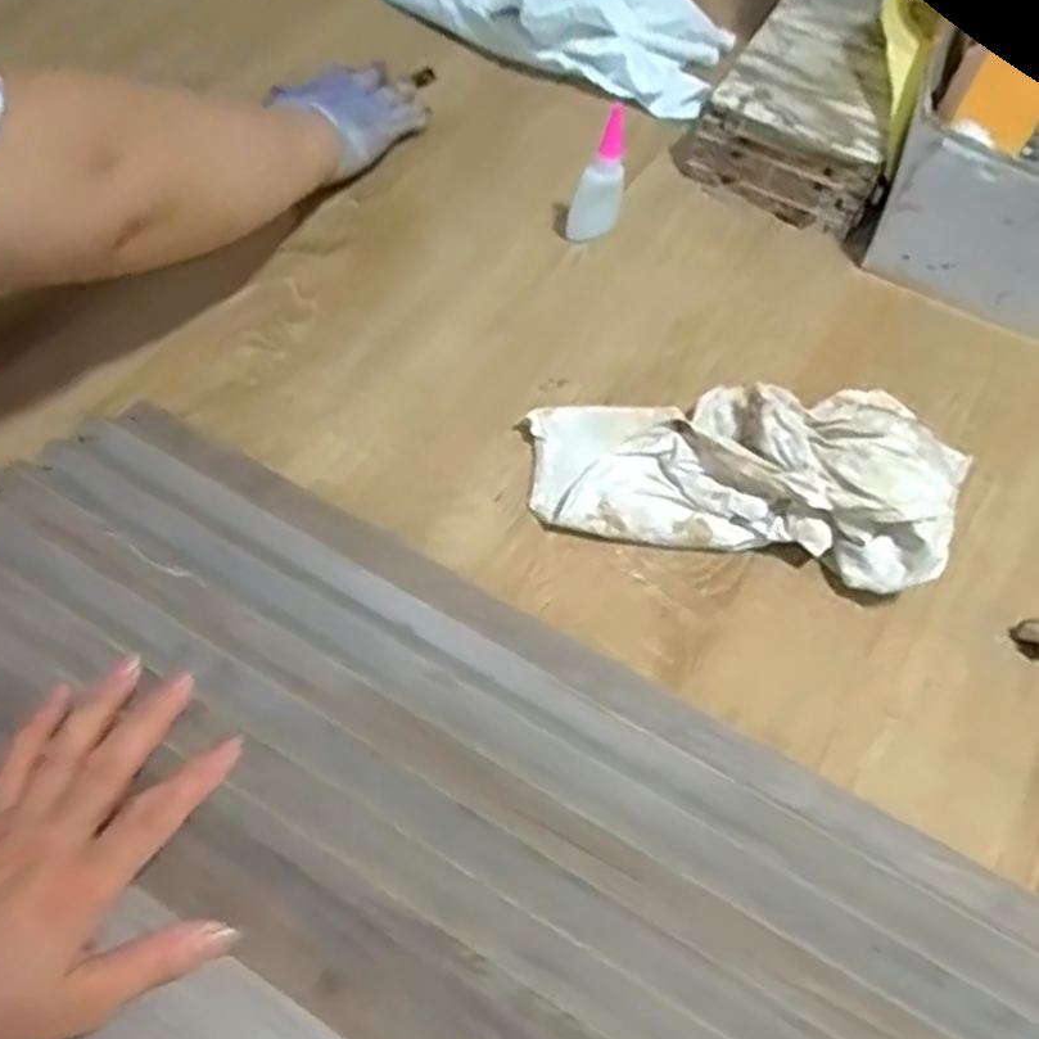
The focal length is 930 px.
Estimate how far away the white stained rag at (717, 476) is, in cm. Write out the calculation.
Edges: (519, 421), (956, 513)
Actual size ≈ 25.8 cm
Size in pixels = √((956 - 519)² + (513 - 421)²) = 447 px
Depth = focal length × actual size / size in pixels = 930 × 25.8 / 447 = 53.7 cm
